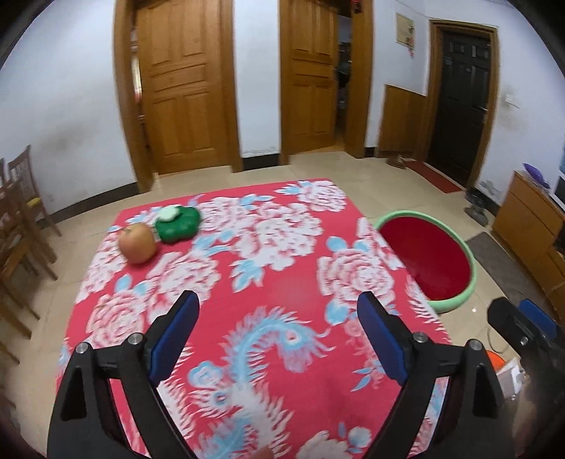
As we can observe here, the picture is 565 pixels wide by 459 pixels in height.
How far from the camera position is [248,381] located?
0.187 meters

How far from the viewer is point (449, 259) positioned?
0.389 metres

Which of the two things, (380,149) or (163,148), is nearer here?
(163,148)

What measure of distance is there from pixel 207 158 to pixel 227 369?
2.056 meters

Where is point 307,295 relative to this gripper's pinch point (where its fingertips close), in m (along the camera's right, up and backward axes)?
(0.035, -0.046, -0.144)

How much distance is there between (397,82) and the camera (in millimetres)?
1687

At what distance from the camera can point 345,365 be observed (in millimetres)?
198

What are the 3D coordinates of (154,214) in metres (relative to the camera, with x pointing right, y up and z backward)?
(-0.283, 0.043, -0.429)

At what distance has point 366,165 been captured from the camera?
2074mm

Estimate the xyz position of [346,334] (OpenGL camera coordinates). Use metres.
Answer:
(0.078, -0.118, -0.228)

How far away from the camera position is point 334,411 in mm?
158

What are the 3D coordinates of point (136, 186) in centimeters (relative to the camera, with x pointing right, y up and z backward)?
(-130.3, 42.4, -162.5)

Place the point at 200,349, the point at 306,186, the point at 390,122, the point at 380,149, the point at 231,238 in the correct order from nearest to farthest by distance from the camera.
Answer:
the point at 200,349
the point at 231,238
the point at 306,186
the point at 390,122
the point at 380,149

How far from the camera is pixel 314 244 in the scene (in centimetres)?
35.0

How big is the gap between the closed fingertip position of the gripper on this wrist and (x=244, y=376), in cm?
13.5

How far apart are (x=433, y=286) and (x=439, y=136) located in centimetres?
263.6

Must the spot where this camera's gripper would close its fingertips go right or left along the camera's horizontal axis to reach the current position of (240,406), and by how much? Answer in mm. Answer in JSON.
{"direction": "left", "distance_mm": 40}

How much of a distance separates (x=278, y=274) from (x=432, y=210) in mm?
1702

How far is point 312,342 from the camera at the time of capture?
0.731ft

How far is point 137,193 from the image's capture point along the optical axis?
166.9 cm

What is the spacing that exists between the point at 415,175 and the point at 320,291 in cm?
229.0

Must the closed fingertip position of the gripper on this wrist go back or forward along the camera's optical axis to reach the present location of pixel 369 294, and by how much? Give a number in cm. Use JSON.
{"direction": "back", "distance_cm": 2.5}

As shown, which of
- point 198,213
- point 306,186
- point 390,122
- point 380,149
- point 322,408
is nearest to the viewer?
point 322,408

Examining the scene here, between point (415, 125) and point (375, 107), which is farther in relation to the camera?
point (415, 125)

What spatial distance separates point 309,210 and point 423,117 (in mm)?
2746

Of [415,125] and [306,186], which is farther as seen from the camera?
[415,125]

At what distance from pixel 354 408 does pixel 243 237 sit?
0.302m
